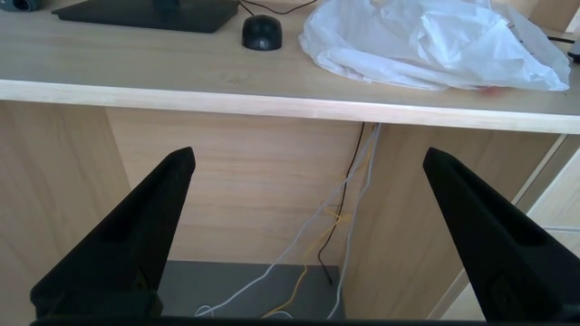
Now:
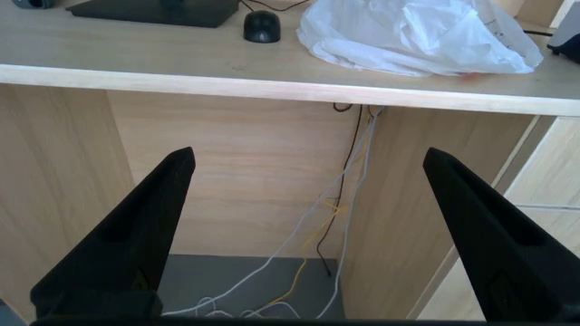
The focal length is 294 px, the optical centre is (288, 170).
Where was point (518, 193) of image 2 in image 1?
[539, 214]
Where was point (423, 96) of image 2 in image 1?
[440, 113]
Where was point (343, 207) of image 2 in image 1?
[346, 215]
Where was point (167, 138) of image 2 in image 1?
[164, 143]
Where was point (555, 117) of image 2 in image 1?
out of view
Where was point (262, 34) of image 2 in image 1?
[262, 41]
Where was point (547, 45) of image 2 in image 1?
[568, 53]
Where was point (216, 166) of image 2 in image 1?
[214, 172]
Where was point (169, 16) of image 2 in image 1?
[163, 21]
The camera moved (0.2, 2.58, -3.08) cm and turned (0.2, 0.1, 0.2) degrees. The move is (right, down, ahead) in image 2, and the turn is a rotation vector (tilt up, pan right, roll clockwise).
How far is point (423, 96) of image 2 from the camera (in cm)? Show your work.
Same point in image 1: (440, 113)
Lens distortion: small
With the camera's turn undone = (440, 113) rotated by (-0.2, -0.1, -0.2) degrees = (439, 114)
Disparity in y = 114 - 96 = 18 px
Pixels from centre = 114 - 170 = -56 px
Depth = (focal length × move down - pixels from centre × move ahead) / disparity = (294 × 2.58 - (-56) × (-3.08)) / 18 = (758.52 - 172.48) / 18 = 586.04 / 18 = 32.6 cm
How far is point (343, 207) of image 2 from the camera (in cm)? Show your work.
Same point in image 1: (346, 215)
Lens distortion: small
With the camera's turn undone = (346, 215) rotated by (-0.2, -0.1, -0.2) degrees = (346, 216)
Disparity in y = 216 - 207 = 9 px, too small to triangulate
Estimated depth ≈ 110.5 cm
